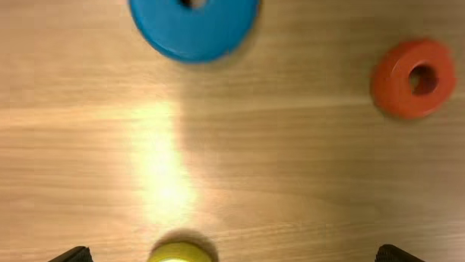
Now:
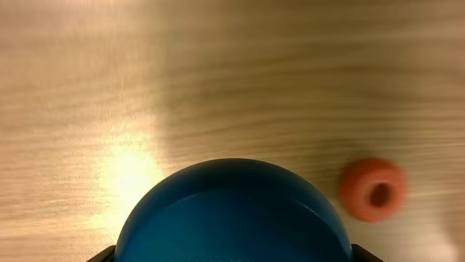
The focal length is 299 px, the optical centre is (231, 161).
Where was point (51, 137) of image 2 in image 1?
[60, 13]
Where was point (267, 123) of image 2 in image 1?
out of view
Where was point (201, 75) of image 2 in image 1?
out of view
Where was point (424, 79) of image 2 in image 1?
out of view
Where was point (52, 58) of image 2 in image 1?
out of view
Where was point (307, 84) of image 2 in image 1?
out of view
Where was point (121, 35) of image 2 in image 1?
out of view
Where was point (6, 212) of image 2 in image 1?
[18, 99]
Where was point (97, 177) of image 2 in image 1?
[107, 61]
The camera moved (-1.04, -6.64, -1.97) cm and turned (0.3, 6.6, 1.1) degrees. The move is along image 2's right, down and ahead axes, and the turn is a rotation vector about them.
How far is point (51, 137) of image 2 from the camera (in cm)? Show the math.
In image 1: (60, 13)
Lens distortion: small
Corrected for the turn = (60, 13) rotated by (-0.3, -6.6, -1.1) degrees = (8, 7)
Shift in y = 7 - 137 = -130 px
Pixels from centre = 7 - 161 = -154 px
Depth = (focal length × move down - pixels from centre × move ahead) / shift = (299 × (-6.64) - (-154) × (-1.97)) / (-130) = (-1985.36 - 303.38) / (-130) = -2288.74 / (-130) = 17.6 cm
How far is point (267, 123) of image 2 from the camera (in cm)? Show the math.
In image 1: out of view, so can't triangulate
Estimated depth ≈ 18.7 cm
